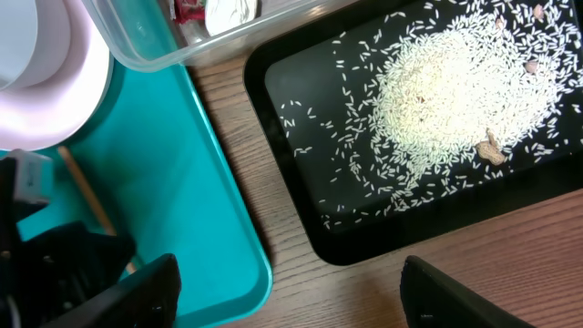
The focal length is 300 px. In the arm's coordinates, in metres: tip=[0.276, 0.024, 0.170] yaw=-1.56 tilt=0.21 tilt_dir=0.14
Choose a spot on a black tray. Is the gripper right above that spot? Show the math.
Black tray: pixel (290, 71)
Spot straight below the gripper: (295, 158)
Offset right in the image: about -0.005 m
Offset up in the image: about 0.074 m
Image right, in the arm's axes = (cos(yaw), sin(yaw)) = (cos(-1.56), sin(-1.56)) = (0.011, -1.000)
Image up, in the arm's axes = (-sin(yaw), cos(yaw)) = (1.000, 0.011)
Move = offset right * image right + offset up * image up = -0.005 * (0.011, -1.000) + 0.074 * (1.000, 0.011) = (0.074, 0.006) m
New position = tip + move = (0.276, 0.024) + (0.074, 0.006) = (0.350, 0.030) m
Length of the move = sqrt(0.074^2 + 0.006^2) = 0.074 m
Lined up (within 0.02 m)? 0.074 >= 0.02, so no
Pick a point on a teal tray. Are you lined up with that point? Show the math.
Teal tray: pixel (144, 148)
Spot straight below the gripper: (295, 158)
Offset right in the image: about -0.139 m
Offset up in the image: about 0.007 m
Image right, in the arm's axes = (cos(yaw), sin(yaw)) = (cos(-1.56), sin(-1.56)) = (0.011, -1.000)
Image up, in the arm's axes = (-sin(yaw), cos(yaw)) = (1.000, 0.011)
Move = offset right * image right + offset up * image up = -0.139 * (0.011, -1.000) + 0.007 * (1.000, 0.011) = (0.005, 0.139) m
New position = tip + move = (0.276, 0.024) + (0.005, 0.139) = (0.281, 0.163) m
Length of the move = sqrt(0.005^2 + 0.139^2) = 0.139 m
Lined up (within 0.02 m)? 0.139 >= 0.02, so no
